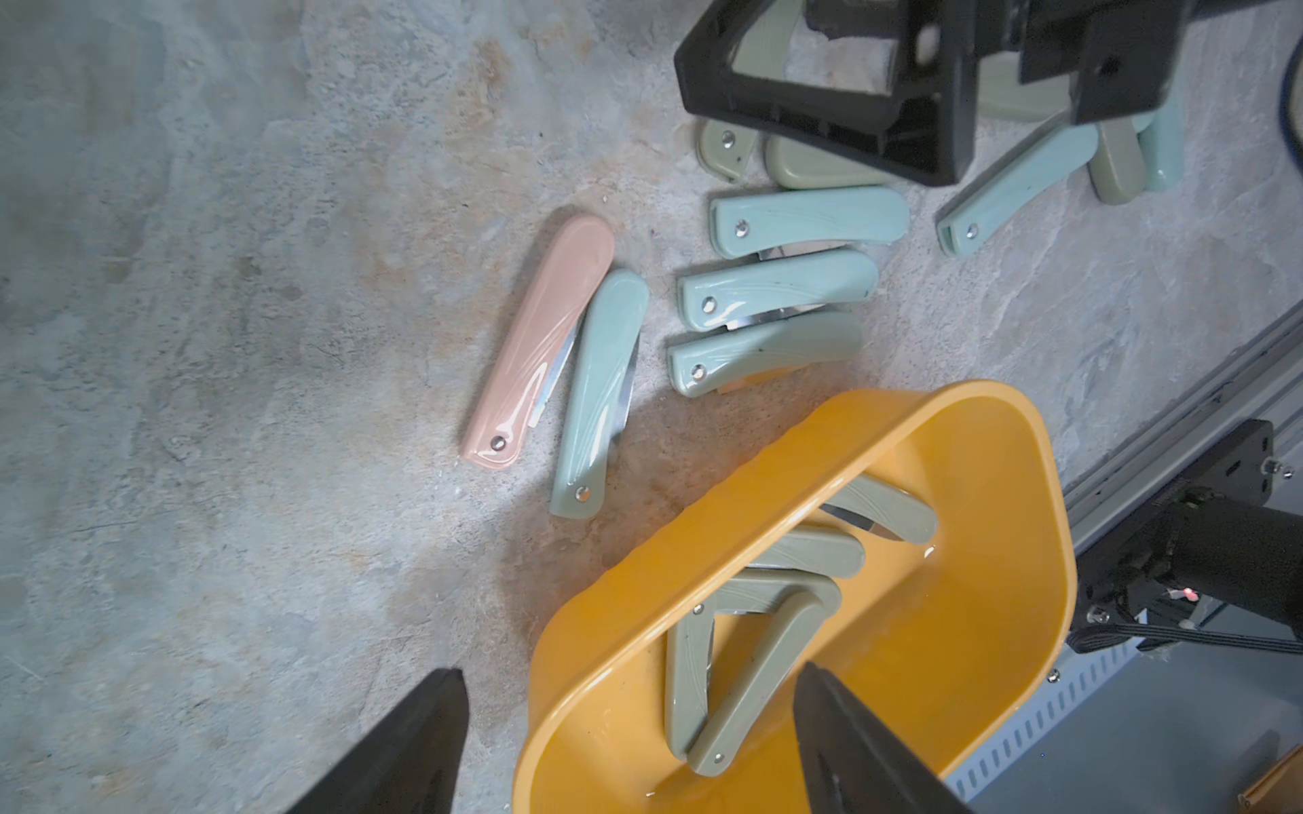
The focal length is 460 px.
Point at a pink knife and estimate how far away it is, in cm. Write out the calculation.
Location: (581, 252)
Edges: (482, 465), (597, 217)
Apparent span = √((597 - 482)² + (465 - 217)²) = 273 px
True span ≈ 9.6 cm
Depth = focal length · true span / apparent span = 460 · 9.6 / 273 = 16.2 cm
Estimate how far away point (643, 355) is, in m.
0.192
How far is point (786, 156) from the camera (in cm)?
18.3
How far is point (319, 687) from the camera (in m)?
0.179
